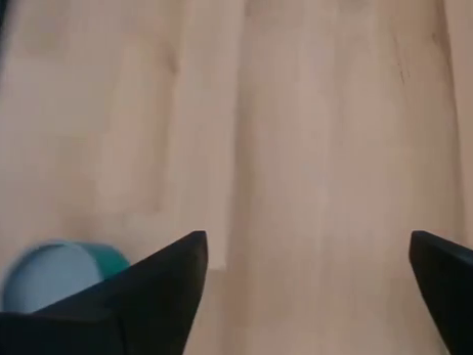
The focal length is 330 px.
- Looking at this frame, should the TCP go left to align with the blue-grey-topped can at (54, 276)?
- Yes
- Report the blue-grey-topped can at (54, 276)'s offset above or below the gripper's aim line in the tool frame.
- Down: 6 cm
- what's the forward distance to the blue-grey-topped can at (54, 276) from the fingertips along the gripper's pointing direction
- 6 cm
